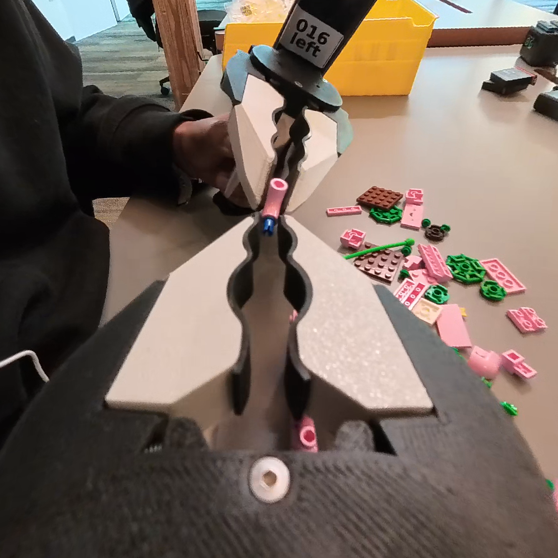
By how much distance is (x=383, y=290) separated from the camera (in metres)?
0.094

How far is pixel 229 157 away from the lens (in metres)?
0.253

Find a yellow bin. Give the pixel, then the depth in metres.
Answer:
(382, 55), 0.445 metres

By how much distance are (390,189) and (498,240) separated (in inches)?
4.12

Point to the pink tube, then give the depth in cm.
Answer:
(275,199), 14.8 cm

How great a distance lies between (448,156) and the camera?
0.374 m

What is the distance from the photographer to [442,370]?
7.3 centimetres

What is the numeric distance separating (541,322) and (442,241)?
0.089 m

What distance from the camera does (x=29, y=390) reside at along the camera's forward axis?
0.189 m

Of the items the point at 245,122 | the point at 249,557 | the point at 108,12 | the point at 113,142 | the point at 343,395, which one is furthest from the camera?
the point at 108,12

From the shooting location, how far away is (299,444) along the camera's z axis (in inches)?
6.97

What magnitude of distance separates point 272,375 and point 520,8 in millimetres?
1086

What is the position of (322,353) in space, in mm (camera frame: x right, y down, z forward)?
(10, 16, 76)

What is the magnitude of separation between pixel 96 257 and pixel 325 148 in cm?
19.6

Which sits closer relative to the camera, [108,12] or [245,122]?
[245,122]

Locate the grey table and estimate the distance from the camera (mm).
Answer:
(477,159), 369 mm

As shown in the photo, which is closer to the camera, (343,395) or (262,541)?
(262,541)

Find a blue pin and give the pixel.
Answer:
[267, 225]

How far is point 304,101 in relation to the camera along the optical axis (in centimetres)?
21.5

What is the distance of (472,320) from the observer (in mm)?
233

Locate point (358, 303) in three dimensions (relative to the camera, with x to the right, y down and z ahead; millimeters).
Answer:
(21, 6, 89)
